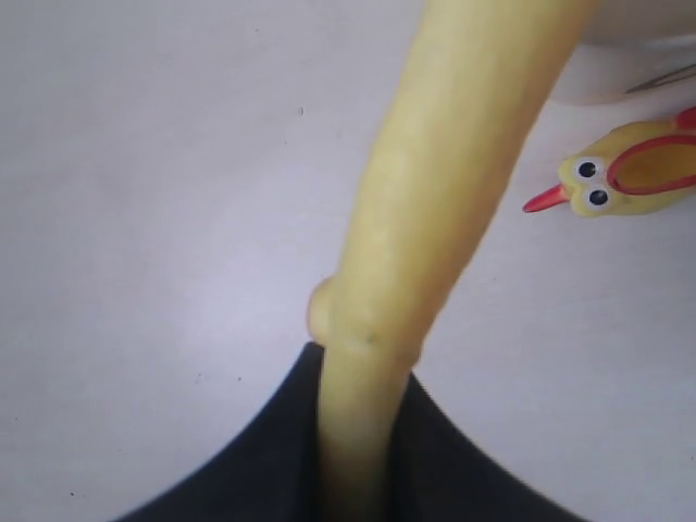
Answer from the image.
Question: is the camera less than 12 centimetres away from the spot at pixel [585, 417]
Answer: no

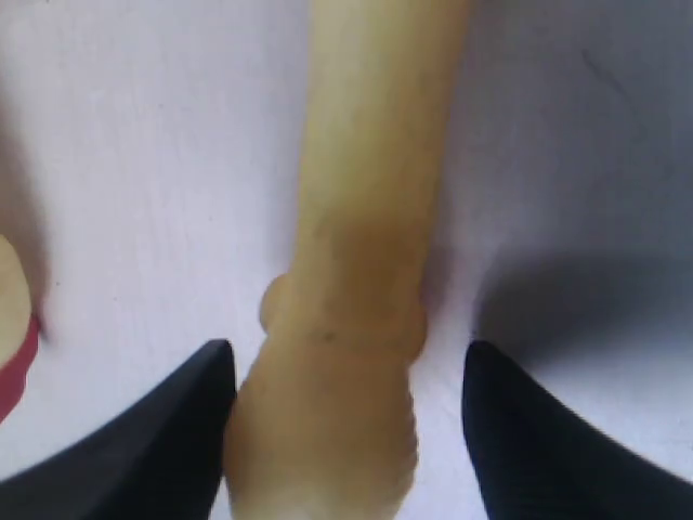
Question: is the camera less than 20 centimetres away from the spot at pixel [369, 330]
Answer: yes

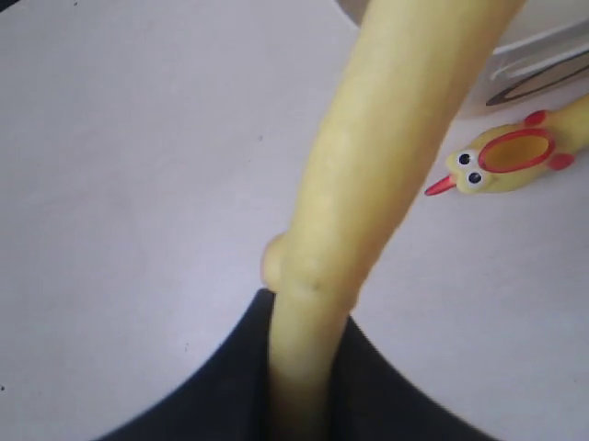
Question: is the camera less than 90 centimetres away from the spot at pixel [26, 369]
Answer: yes

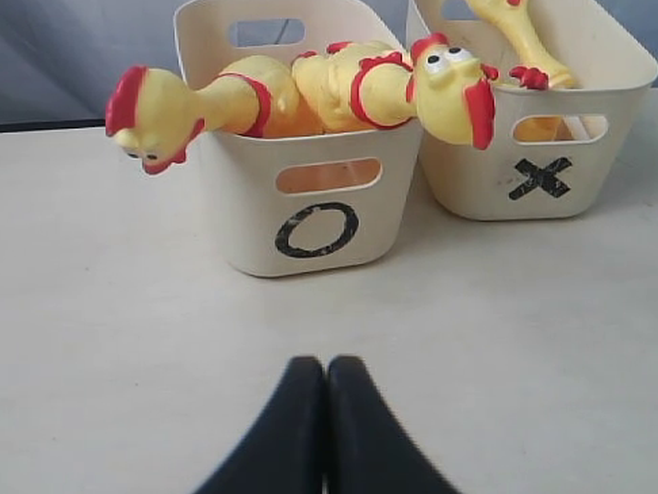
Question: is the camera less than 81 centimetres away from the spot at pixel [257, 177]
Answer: yes

